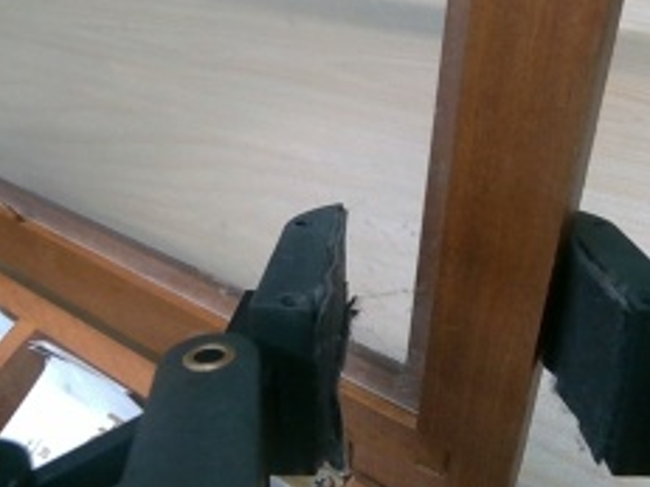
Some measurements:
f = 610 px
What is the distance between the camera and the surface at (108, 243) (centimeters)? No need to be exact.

17

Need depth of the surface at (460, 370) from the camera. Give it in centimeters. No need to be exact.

9

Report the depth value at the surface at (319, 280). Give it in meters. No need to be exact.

0.08

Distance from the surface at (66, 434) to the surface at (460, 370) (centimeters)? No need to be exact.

11

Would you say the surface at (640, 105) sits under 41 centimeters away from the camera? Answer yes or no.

Yes

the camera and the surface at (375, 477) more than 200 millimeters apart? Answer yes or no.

No

